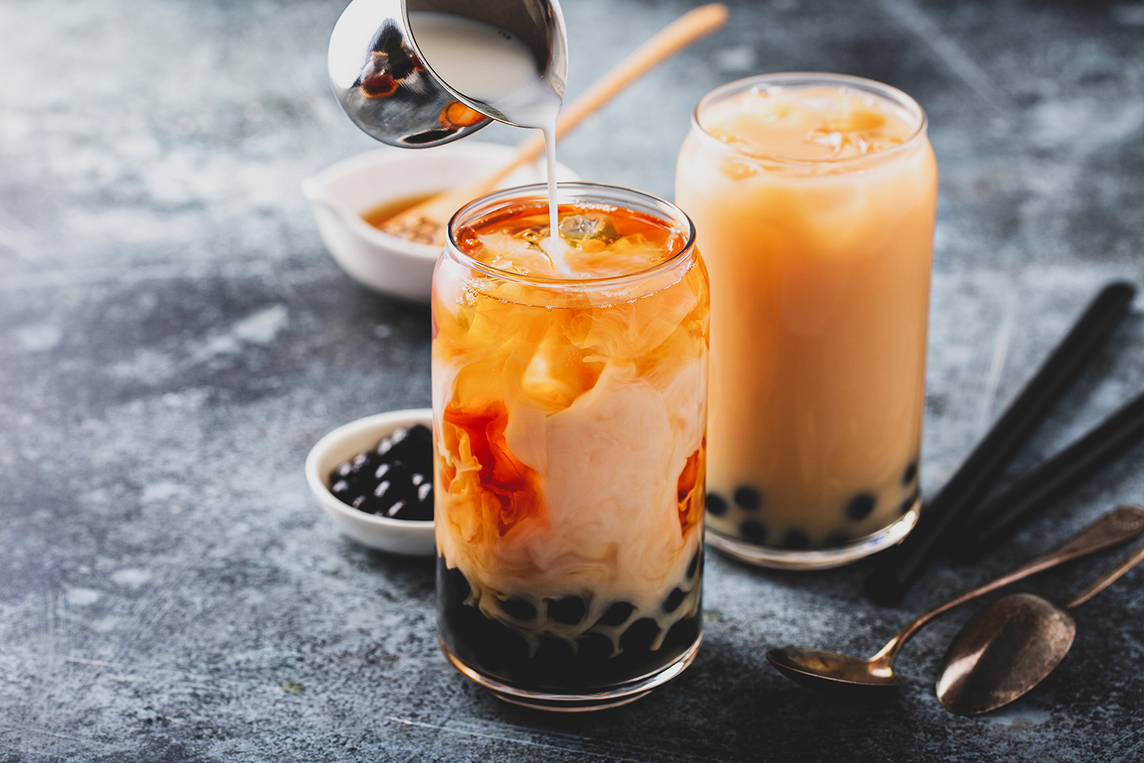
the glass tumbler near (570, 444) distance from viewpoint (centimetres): 41.7
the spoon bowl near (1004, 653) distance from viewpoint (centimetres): 46.5
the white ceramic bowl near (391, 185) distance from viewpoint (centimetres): 68.0
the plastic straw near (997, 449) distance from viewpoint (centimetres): 53.5
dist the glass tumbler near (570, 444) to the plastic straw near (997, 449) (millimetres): 176
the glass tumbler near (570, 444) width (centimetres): 6.4
